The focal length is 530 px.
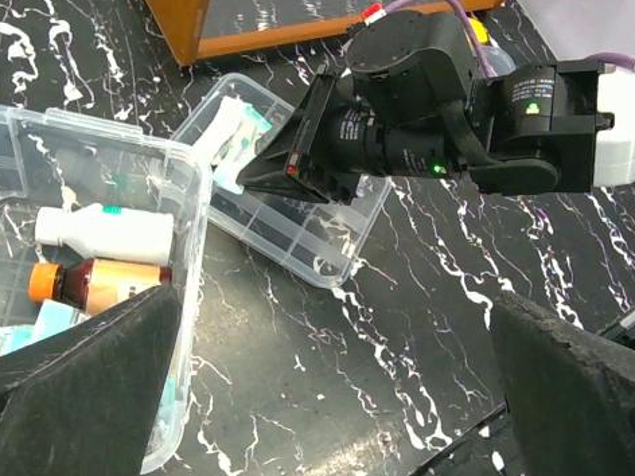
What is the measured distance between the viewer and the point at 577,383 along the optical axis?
0.09m

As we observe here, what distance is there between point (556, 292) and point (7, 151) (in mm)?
566

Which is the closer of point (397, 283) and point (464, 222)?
point (397, 283)

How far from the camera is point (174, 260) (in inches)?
16.74

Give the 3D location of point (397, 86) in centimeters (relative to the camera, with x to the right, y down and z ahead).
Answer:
(4.8, -9.1, 31.4)

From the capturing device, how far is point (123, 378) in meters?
0.11

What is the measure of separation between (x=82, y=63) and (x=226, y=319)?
0.927ft

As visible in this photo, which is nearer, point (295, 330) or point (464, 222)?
point (295, 330)

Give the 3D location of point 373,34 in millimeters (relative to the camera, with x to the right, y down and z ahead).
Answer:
(35, -127, 326)

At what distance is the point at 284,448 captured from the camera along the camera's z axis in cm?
43.9

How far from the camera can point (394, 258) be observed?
54.9 cm

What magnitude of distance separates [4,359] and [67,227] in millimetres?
343

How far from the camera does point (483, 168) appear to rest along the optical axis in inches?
13.12

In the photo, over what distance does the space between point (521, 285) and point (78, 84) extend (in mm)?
508

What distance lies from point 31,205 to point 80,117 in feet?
0.40

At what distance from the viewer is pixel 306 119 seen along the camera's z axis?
42.1 centimetres

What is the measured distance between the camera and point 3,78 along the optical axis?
475 mm

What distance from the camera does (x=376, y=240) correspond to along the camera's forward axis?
1.803 feet

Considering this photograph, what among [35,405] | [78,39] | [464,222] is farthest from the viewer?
[464,222]

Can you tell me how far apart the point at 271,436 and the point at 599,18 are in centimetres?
74.7

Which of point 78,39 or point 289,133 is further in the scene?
point 78,39

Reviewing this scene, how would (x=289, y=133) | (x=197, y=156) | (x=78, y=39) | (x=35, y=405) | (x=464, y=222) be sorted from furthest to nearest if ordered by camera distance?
1. (x=464, y=222)
2. (x=78, y=39)
3. (x=289, y=133)
4. (x=197, y=156)
5. (x=35, y=405)

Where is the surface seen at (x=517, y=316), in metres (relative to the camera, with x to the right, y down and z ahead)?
(0.048, 0.019, 0.124)
